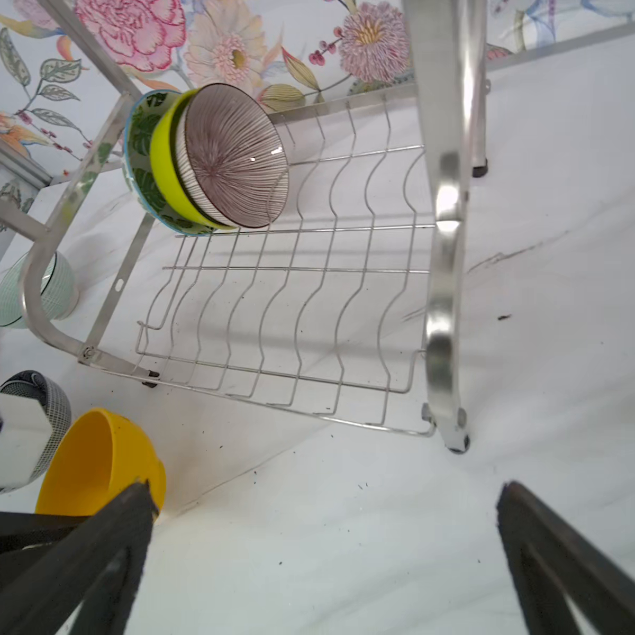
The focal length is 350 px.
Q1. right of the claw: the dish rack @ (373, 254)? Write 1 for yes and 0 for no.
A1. 1

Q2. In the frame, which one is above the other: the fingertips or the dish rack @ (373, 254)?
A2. In the frame, the dish rack @ (373, 254) is above the fingertips.

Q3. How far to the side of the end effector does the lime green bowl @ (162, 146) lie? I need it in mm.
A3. About 124mm left, I think.

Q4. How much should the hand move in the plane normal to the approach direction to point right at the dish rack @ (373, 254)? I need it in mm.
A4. Move 55mm right and 27mm down.

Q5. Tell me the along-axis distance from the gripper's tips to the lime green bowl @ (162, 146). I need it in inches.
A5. 9.8in ahead.

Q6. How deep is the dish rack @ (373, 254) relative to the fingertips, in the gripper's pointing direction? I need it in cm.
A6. 25.9cm ahead.

